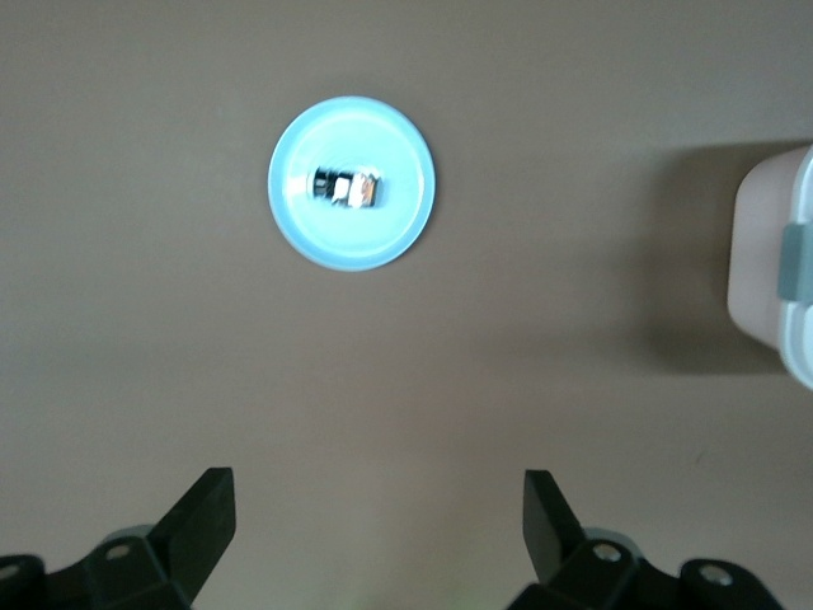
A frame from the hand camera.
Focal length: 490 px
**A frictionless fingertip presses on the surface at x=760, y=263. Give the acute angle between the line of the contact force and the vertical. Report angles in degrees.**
80

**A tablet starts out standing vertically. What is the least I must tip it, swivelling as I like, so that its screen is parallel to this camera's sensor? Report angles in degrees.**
79

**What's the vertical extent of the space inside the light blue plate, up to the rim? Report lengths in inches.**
0.4

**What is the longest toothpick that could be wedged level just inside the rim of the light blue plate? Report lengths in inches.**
6.8

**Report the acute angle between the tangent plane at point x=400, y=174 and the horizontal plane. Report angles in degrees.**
3

